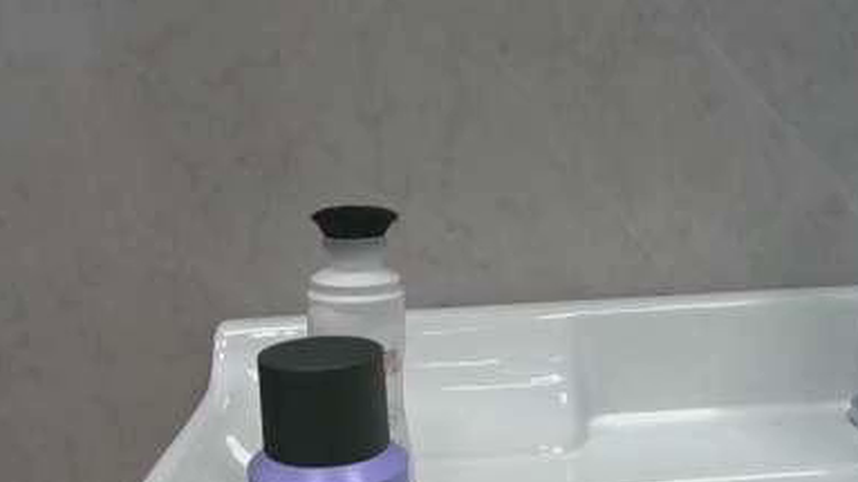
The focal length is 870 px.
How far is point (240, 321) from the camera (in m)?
0.527
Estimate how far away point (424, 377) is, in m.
0.499
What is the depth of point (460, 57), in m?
0.493
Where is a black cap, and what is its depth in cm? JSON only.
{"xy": [321, 382], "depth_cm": 20.8}
